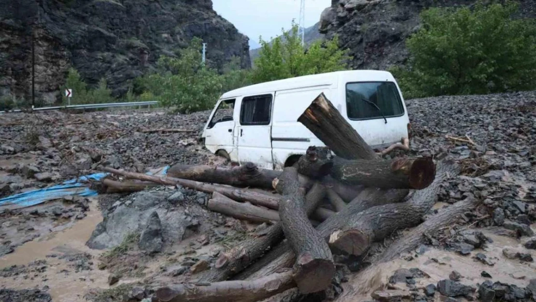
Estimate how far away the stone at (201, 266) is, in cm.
447.3
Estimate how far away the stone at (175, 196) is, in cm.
609.4
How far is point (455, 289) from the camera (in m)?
3.279
